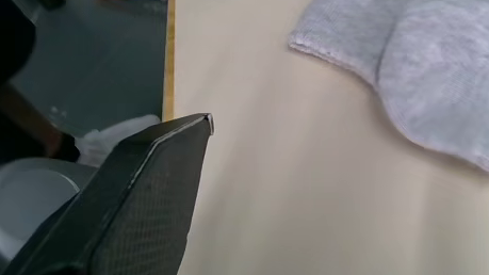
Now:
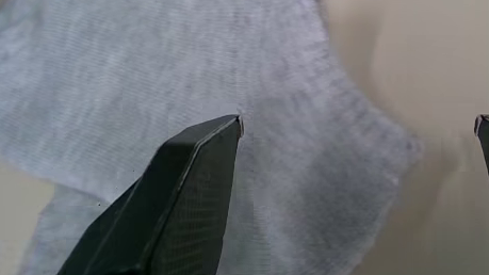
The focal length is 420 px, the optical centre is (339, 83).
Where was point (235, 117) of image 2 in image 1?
on the gripper
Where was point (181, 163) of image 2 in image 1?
on the gripper
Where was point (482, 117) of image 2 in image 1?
on the gripper
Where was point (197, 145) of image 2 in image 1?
on the gripper
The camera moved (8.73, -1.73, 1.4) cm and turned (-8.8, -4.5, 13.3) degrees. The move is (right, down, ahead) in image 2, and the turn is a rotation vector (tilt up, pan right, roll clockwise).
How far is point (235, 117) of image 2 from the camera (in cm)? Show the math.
Same point in image 1: it moves with the camera, so can't triangulate
Estimated depth ≈ 9.3 cm
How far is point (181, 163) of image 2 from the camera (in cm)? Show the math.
Same point in image 1: it moves with the camera, so can't triangulate
Estimated depth ≈ 7.1 cm
